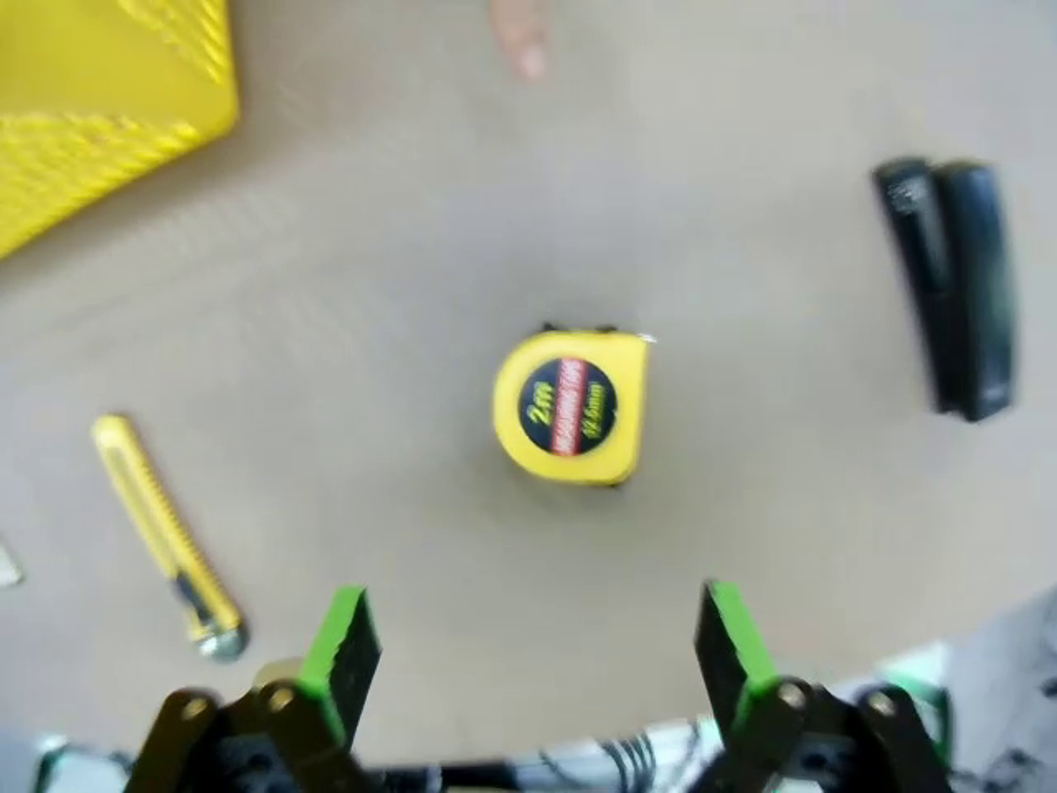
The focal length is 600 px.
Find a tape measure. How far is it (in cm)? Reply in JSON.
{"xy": [570, 387], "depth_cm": 22.9}
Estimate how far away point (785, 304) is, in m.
0.241
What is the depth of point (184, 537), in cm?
26.9
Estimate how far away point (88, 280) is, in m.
0.247
